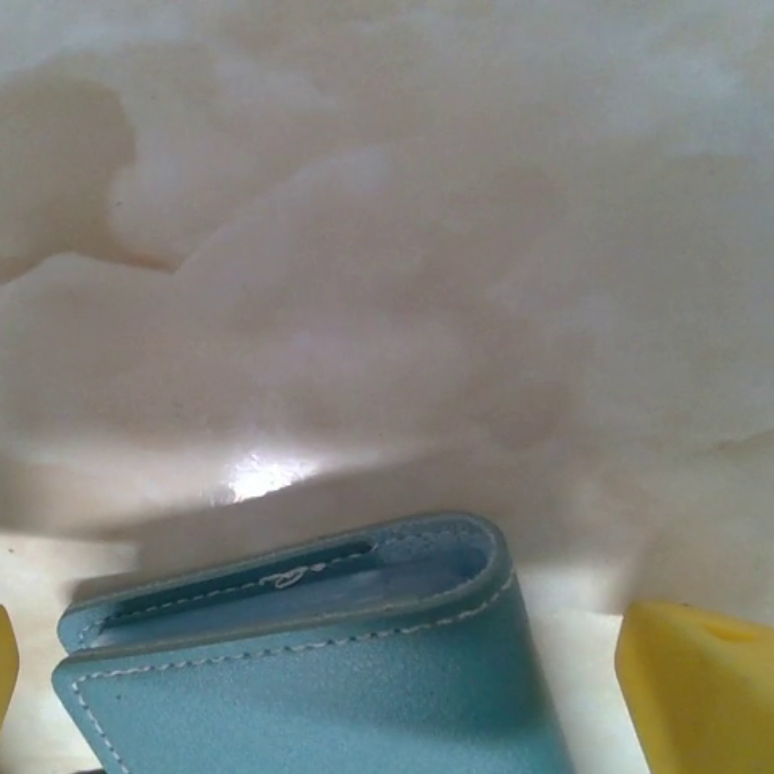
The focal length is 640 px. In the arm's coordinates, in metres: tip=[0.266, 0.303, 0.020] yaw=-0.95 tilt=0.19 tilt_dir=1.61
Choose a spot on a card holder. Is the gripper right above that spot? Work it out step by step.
Card holder: pixel (313, 661)
Spot straight below the gripper: (317, 633)
Error right in the picture ≈ 0.002 m
Error up in the picture ≈ 0.002 m
Picture right, in the arm's axes = (cos(yaw), sin(yaw)) = (cos(-0.95), sin(-0.95)) = (0.582, -0.813)
Picture up, in the arm's axes = (-sin(yaw), cos(yaw)) = (0.813, 0.582)
Move = error right · picture right + error up · picture up = 0.002 · (0.582, -0.813) + 0.002 · (0.813, 0.582) = (0.003, 0.000) m
New position = tip + move = (0.266, 0.303) + (0.003, 0.000) = (0.269, 0.303) m
Length of the move = √(0.003² + 0.000²) = 0.003 m
Lined up (within 0.02 m)? 0.003 < 0.02, so yes
